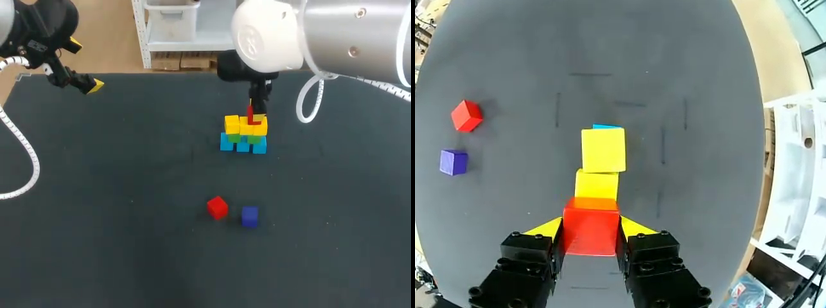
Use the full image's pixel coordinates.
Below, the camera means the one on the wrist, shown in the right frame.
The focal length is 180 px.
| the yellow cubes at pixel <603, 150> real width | 3.0 cm |
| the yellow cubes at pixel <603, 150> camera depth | 12.3 cm |
